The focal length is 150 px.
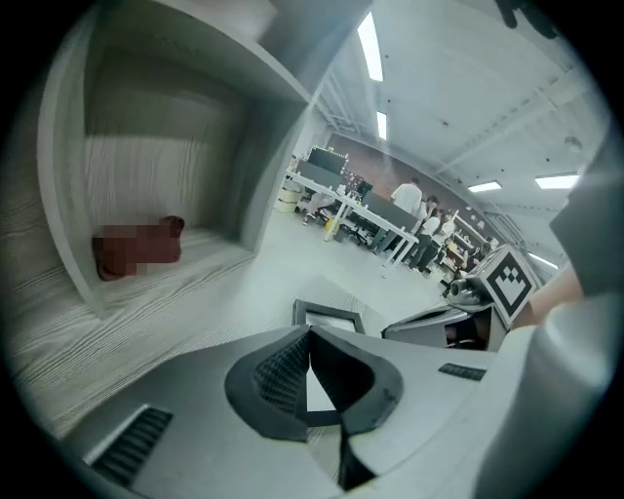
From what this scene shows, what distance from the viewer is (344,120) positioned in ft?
11.49

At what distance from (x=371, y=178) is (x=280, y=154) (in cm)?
522.3

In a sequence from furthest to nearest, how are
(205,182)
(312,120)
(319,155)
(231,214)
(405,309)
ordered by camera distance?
(312,120), (319,155), (405,309), (231,214), (205,182)

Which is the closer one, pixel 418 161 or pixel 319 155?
pixel 319 155

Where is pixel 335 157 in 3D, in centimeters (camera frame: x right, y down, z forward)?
(39.0, -151.0, 209.5)

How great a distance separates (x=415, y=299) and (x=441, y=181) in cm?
394.0

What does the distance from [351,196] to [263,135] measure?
2.29 metres

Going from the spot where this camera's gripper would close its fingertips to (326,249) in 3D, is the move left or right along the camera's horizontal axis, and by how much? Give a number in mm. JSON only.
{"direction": "right", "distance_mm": 218}

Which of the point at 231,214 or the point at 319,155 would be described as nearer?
the point at 231,214

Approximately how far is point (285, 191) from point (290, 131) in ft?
9.08

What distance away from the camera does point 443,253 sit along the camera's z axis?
138.79 inches

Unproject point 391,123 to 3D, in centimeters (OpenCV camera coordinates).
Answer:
(191.8, -308.7, 259.1)

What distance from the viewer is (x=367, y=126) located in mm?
3274

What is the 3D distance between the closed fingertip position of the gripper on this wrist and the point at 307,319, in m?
0.09

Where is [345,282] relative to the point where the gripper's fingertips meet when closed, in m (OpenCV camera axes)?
(0.409, 0.321, 1.635)

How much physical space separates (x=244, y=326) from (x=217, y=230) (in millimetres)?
223

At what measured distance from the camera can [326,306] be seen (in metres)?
0.22

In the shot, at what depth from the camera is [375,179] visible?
435.9 centimetres

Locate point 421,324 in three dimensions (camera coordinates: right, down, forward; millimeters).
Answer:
(123, 81, 131)

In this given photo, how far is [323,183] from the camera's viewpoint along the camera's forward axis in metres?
2.27

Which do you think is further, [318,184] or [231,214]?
[318,184]

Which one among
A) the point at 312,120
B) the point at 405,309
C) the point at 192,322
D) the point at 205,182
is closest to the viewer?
the point at 192,322

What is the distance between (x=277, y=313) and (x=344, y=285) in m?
1.59

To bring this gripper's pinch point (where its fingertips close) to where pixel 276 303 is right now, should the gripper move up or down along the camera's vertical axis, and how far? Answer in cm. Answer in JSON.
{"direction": "down", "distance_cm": 2.3}

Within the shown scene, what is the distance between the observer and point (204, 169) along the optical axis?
8.25 inches

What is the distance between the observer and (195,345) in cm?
11.1

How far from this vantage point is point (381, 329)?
0.24 metres
